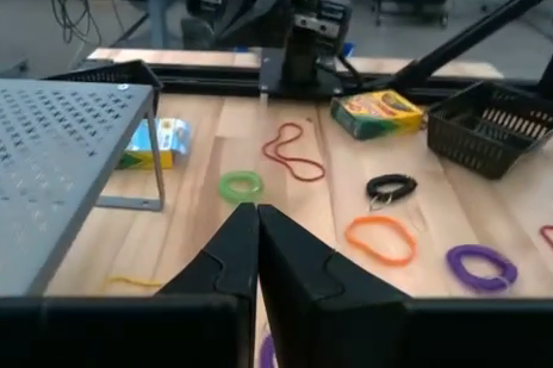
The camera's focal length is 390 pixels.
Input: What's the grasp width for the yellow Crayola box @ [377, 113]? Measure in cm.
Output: 11
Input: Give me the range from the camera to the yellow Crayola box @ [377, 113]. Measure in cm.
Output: 51
